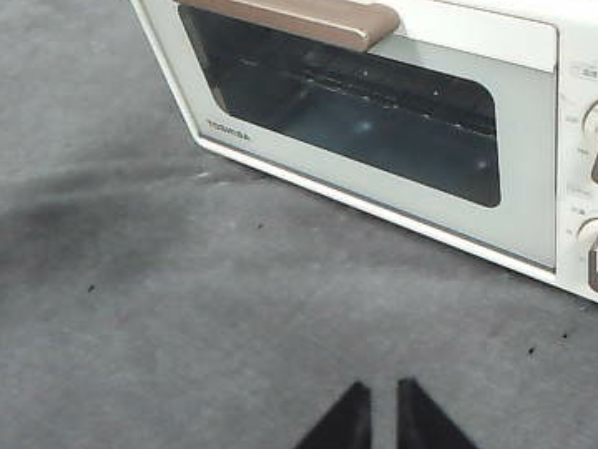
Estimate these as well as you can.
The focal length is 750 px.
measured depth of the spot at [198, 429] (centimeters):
44
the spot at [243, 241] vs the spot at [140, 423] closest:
spot at [140, 423]
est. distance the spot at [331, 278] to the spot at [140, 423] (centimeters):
14
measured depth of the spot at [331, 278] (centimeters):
49
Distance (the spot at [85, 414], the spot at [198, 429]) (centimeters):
7
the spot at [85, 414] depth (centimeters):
46
